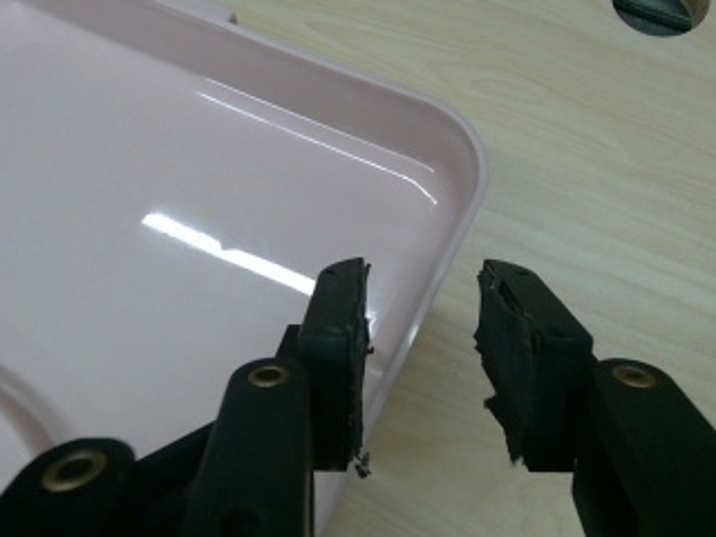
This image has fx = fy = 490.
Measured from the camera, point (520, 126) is 24.3 centimeters away.
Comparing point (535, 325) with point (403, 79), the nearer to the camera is point (535, 325).
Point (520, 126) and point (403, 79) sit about 6.6 centimeters from each other.
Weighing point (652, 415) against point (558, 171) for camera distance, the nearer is point (652, 415).
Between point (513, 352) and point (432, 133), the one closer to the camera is point (513, 352).
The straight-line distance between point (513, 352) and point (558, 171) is 17.9 centimeters.
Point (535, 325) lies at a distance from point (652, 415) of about 2.1 centimeters.
